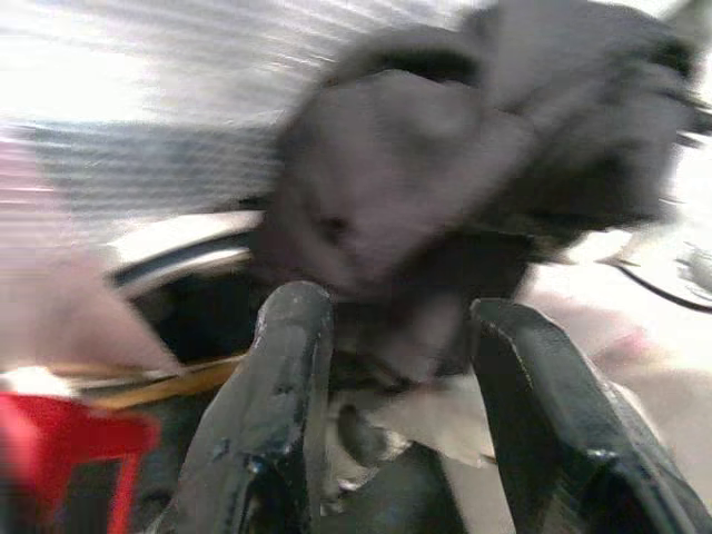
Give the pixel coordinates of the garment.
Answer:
[466,166]

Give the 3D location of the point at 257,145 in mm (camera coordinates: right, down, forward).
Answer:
(-58, -69, 256)

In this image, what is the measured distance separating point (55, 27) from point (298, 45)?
9.5 centimetres

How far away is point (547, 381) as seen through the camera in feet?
0.213

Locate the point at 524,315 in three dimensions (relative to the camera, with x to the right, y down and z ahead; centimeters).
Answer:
(3.0, 0.9, 8.2)

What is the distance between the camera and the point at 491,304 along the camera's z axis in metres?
0.093

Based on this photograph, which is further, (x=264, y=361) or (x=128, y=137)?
(x=128, y=137)

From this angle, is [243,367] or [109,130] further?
[109,130]

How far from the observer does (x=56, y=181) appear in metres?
0.223

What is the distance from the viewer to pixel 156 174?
0.249 meters

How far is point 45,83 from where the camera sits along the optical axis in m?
0.187

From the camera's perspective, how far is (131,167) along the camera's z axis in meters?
0.239

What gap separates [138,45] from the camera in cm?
18.8

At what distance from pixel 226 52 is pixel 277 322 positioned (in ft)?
0.560

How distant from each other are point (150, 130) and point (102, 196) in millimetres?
48

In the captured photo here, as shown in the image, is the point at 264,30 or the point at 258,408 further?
the point at 264,30

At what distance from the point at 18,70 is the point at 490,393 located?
0.692 ft

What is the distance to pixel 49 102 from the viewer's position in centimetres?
19.4
